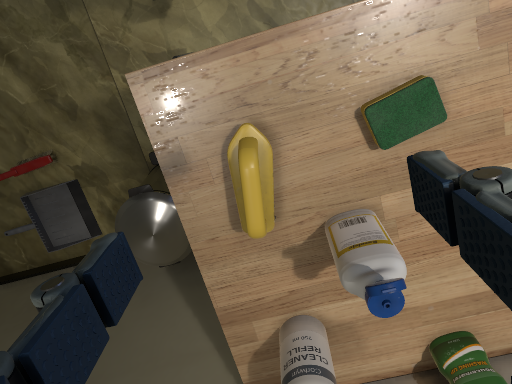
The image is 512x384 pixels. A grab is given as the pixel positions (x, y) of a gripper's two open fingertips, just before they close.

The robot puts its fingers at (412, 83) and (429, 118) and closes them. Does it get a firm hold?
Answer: No

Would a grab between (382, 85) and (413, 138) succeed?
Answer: Yes

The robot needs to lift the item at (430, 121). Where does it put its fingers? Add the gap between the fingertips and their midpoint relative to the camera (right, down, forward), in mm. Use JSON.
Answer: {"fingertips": [[388, 82], [412, 139]], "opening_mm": 88, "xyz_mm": [199, -110, 574]}

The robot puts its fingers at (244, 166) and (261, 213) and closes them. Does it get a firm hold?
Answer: No

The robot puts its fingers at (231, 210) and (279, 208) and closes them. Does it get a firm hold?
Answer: Yes

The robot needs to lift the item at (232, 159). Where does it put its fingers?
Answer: [[226, 192], [279, 188]]

